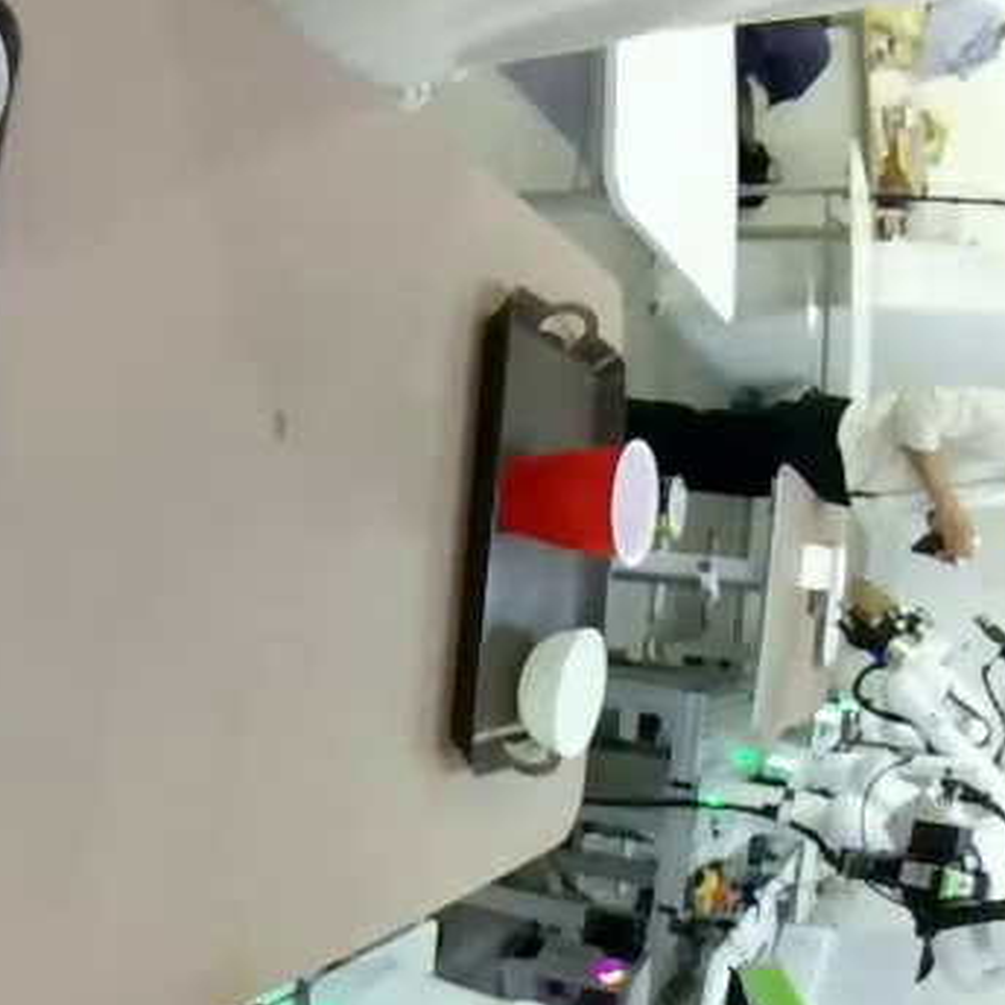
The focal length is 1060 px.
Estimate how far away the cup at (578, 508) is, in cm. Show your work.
True span ≈ 8.1 cm
Edge pixels: (578, 451), (578, 550)
Span in pixels = 550 - 451 = 99 px
Distance from the camera = focal length · true span / span in pixels = 1060 · 8.1 / 99 = 86.7 cm
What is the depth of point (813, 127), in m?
3.83
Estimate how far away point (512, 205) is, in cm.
82.8
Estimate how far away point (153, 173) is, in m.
0.48
